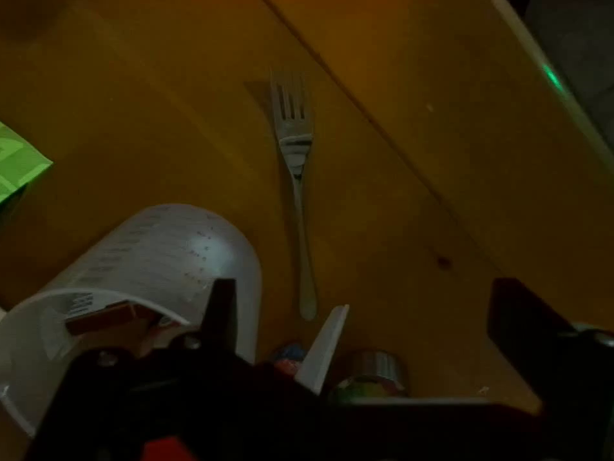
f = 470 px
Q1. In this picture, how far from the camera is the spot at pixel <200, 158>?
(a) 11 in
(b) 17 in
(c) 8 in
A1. a

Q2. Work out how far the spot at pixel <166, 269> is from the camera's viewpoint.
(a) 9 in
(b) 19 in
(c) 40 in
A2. a

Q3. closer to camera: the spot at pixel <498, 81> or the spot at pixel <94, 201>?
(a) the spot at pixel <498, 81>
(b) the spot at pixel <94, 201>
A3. a

